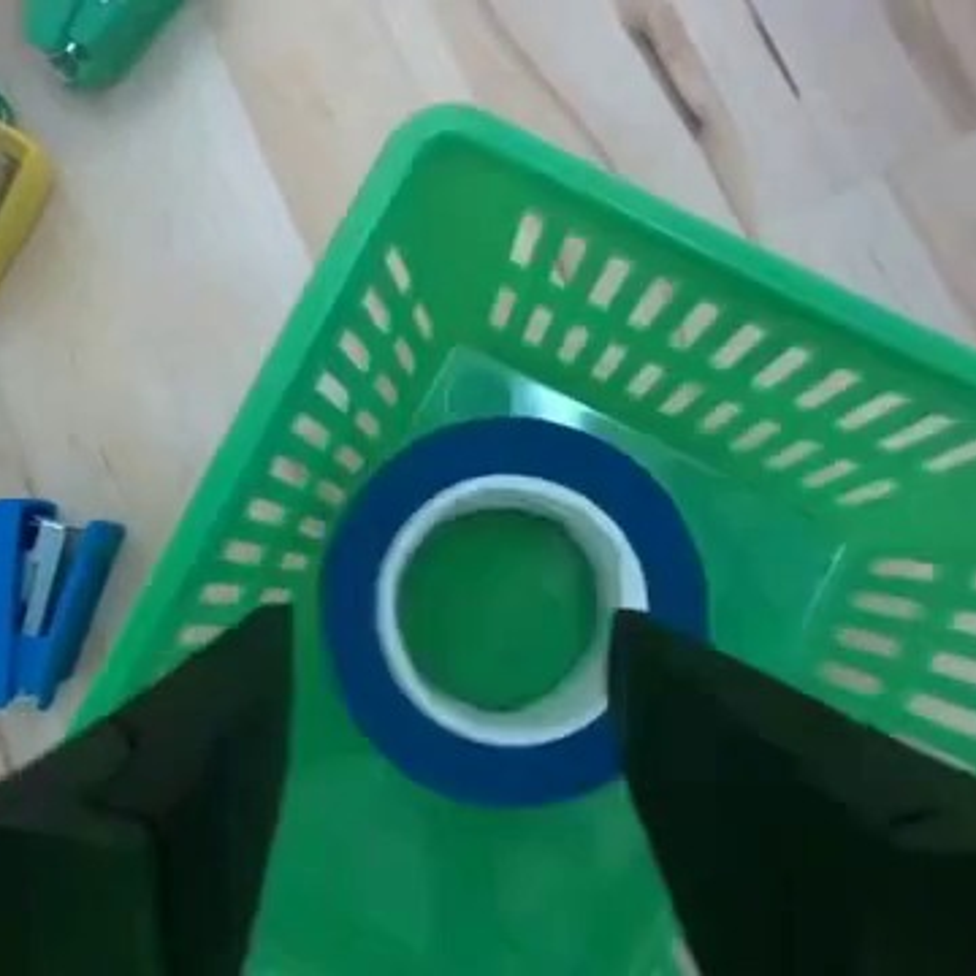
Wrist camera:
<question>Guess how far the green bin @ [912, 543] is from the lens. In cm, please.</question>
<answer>14.2 centimeters</answer>
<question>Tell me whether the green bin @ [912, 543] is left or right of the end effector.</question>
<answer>right</answer>
